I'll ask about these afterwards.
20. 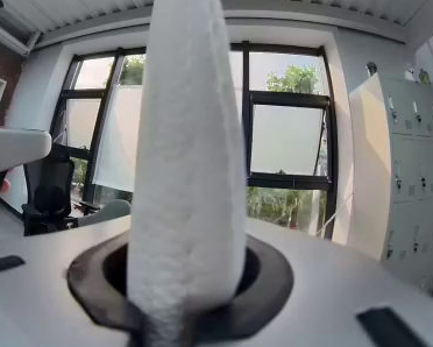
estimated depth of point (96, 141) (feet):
5.5
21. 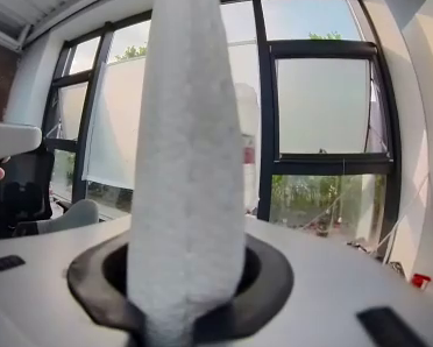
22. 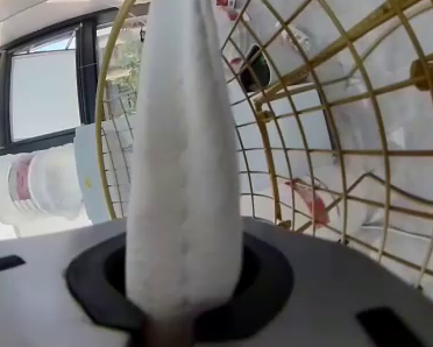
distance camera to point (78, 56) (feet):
2.5
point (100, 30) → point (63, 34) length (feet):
1.0
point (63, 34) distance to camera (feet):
2.3
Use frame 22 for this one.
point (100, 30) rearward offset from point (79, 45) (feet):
0.4
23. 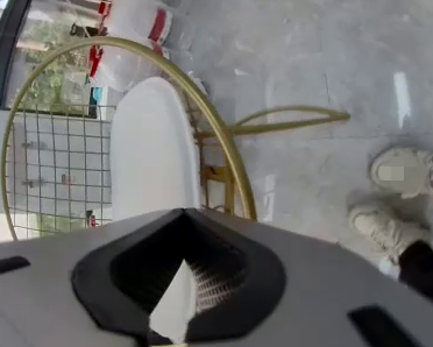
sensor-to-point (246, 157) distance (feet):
2.2
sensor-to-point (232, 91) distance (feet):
2.2
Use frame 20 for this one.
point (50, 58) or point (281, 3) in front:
point (281, 3)
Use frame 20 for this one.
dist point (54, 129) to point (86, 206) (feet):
4.7
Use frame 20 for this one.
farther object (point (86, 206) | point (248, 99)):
point (248, 99)
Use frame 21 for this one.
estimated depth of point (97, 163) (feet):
4.7
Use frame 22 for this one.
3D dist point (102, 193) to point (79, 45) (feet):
3.7
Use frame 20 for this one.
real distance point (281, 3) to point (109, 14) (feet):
6.6
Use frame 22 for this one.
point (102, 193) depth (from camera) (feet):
1.4
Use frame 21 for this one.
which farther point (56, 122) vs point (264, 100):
point (56, 122)
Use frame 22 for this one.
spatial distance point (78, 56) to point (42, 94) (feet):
1.4
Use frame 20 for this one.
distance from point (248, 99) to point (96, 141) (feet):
5.7
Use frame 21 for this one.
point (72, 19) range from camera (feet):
3.5
